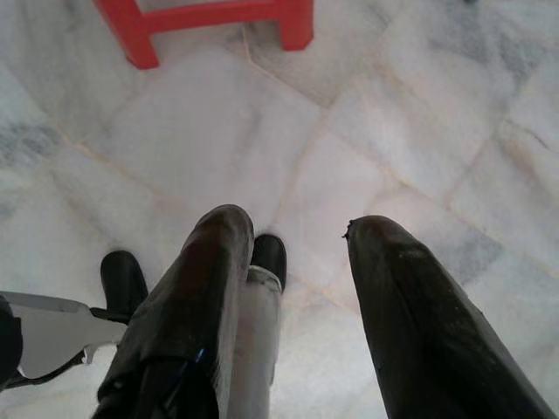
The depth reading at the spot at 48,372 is 35.3 cm.
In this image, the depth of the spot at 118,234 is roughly 63.2 cm.
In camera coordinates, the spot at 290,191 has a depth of 62.6 cm.
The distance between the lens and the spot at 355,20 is 62.7 cm.
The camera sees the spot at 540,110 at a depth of 63.2 cm.
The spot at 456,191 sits 62.8 cm from the camera.
